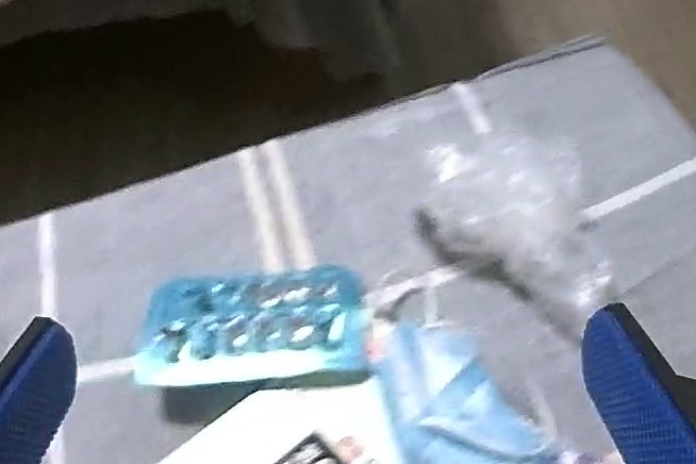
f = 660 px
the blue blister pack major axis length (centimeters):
10.0
